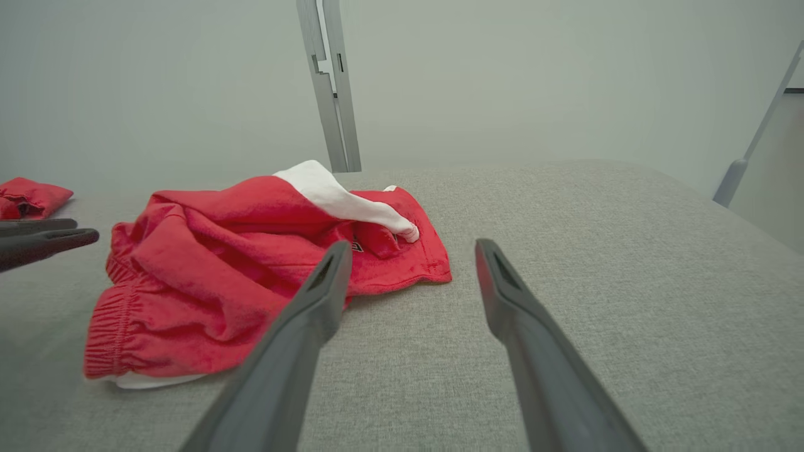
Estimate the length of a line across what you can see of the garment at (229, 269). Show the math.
Real size ≈ 25.2 cm
Edge pixels: (95, 307), (425, 215)
Size in the image = √((425 - 95)² + (307 - 215)²) = 343 px
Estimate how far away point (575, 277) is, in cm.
24.6
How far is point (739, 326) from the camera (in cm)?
20.3
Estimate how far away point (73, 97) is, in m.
0.674
